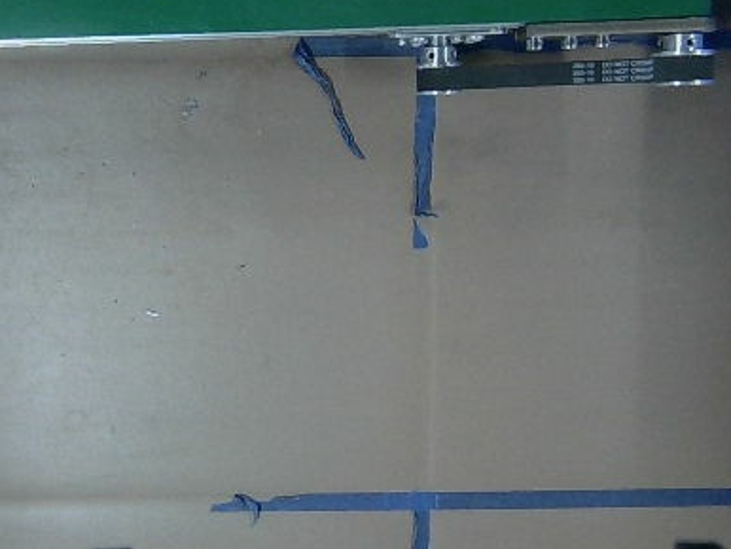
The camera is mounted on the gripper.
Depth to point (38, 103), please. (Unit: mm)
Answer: 434 mm
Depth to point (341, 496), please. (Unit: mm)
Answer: 479 mm
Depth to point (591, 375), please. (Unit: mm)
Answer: 470 mm
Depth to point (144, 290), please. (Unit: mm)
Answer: 454 mm
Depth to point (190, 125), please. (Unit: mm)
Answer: 439 mm
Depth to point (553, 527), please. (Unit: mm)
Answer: 486 mm
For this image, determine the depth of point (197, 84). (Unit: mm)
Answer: 434 mm
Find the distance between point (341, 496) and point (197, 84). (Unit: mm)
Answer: 231 mm
